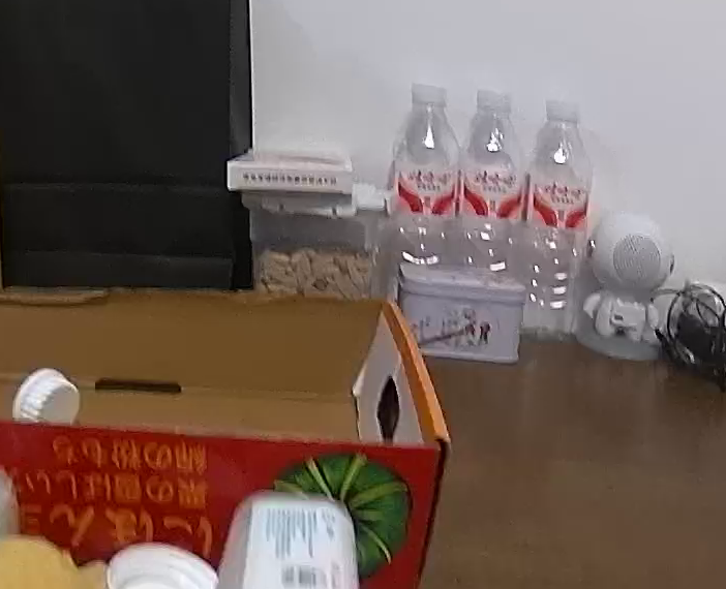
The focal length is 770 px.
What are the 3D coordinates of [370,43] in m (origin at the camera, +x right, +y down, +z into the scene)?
(0.016, -0.241, 0.716)

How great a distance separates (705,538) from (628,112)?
474mm

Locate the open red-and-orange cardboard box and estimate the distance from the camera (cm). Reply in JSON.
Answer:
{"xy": [84, 464], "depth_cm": 26.7}

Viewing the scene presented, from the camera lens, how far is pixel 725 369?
0.665m

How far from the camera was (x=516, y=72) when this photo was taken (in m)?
0.719

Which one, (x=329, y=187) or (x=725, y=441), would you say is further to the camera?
(x=329, y=187)

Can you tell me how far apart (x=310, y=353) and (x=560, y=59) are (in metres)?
0.418

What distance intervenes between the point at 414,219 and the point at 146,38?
280 millimetres

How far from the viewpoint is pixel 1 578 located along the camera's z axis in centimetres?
18.5

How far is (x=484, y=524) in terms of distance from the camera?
1.195 ft

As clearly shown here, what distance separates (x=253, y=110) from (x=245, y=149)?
0.068 metres

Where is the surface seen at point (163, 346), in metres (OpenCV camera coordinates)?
(-0.129, 0.033, 0.489)

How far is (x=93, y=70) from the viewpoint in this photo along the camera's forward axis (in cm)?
61.9

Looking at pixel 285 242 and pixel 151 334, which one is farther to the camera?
pixel 285 242

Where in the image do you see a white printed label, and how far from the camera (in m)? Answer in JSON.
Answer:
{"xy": [300, 551], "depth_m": 0.208}

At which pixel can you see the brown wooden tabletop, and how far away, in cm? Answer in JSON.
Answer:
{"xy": [653, 485], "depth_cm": 43.1}

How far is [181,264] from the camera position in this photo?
2.105ft

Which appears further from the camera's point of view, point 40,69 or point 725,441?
point 40,69

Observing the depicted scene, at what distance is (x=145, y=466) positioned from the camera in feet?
0.883

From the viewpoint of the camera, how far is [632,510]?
39.4 cm
